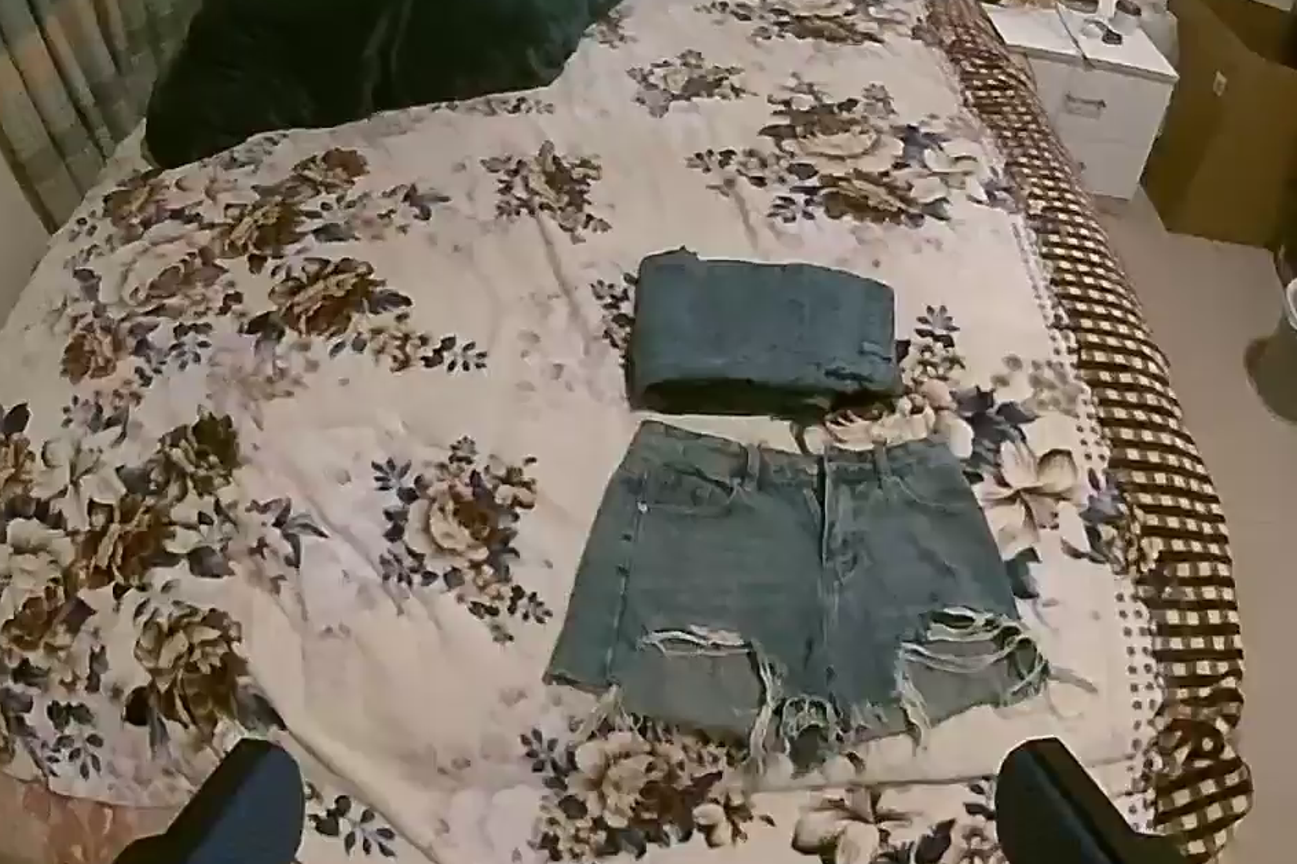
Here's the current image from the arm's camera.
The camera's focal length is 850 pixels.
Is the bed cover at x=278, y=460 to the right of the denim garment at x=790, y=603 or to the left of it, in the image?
left

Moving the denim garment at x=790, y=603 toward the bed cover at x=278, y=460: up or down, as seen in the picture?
up

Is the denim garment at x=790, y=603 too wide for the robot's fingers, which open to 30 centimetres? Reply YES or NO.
YES

